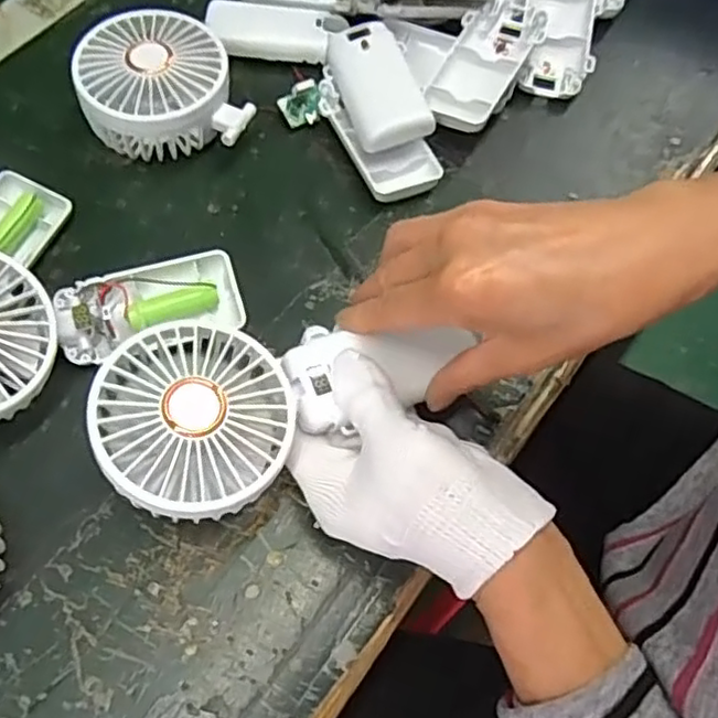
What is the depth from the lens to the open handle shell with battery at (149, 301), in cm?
37.8
